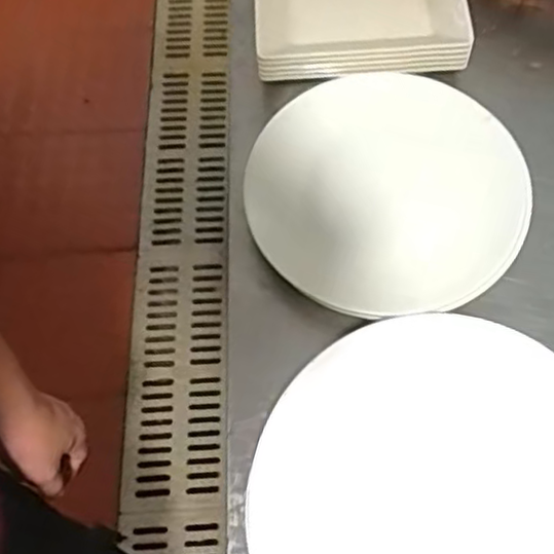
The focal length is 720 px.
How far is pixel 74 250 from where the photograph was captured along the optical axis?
160.6cm

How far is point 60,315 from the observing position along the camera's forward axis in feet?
5.122

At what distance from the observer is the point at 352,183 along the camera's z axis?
582 millimetres

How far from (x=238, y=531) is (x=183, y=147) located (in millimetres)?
1299

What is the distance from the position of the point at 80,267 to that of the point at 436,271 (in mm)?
1175

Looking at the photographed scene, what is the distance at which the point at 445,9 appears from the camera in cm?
62.4

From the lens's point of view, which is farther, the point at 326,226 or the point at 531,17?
the point at 531,17

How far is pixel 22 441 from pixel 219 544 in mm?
762

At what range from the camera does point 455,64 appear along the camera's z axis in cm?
62.2

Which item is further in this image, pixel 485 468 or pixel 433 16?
pixel 433 16

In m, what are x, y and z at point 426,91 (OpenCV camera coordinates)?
(0.130, -0.162, 0.611)

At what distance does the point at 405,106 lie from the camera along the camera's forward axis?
0.608 meters

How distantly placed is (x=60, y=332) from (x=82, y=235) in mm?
225

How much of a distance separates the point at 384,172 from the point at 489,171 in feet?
0.283

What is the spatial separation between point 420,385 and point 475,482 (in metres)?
0.075

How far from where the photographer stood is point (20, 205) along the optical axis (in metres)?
1.759

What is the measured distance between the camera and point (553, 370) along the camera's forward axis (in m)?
0.481

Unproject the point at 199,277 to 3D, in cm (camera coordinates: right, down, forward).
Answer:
(-15.6, -0.1, 151.2)

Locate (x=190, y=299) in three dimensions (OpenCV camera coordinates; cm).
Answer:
(-17.3, 4.5, 149.4)

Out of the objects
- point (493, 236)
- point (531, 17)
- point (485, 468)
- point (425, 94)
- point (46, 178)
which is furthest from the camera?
point (46, 178)

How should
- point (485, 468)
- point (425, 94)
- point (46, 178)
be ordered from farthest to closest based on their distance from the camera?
point (46, 178), point (425, 94), point (485, 468)

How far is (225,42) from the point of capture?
180.3 cm

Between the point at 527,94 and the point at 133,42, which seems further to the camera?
the point at 133,42
